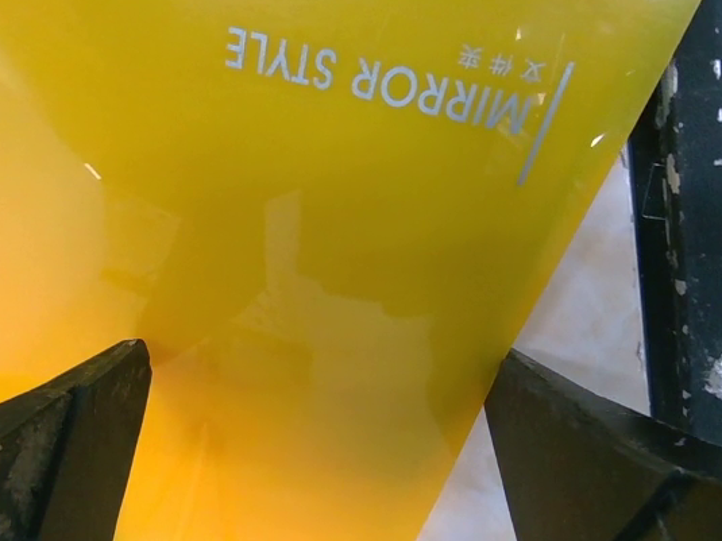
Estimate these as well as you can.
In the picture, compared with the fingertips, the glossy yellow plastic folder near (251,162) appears higher.
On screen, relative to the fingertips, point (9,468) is lower.
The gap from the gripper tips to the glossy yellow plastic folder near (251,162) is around 53 millimetres.
